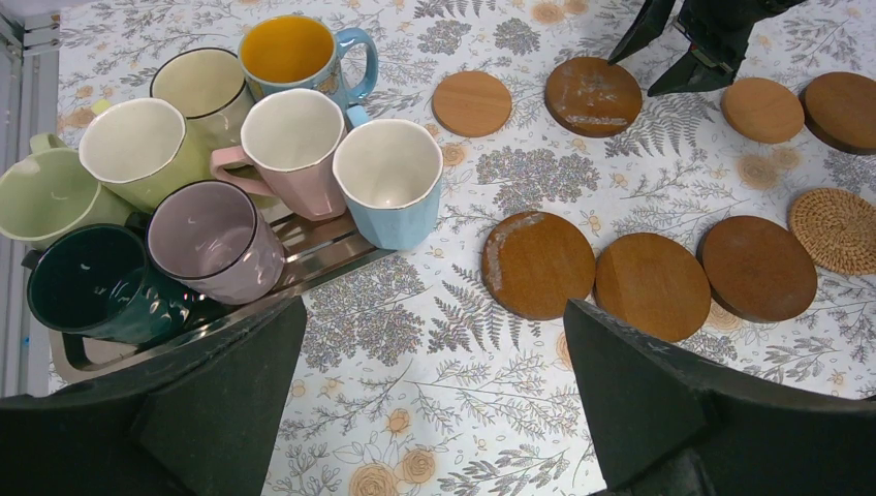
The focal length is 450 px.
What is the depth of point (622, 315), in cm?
40.7
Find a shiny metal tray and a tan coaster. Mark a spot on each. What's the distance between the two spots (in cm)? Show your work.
Shiny metal tray: at (330, 250), depth ≈ 43.5 cm
Tan coaster: at (536, 258), depth ≈ 42.8 cm
Offset across the image ≈ 20.1 cm
Depth offset = 43.5 − 42.8 = 0.7 cm
Total distance = √(offset across the image² + depth offset²) = √(20.1² + 0.7²) = 20.1 cm
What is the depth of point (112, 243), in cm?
36.5
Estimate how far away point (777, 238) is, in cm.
43.8
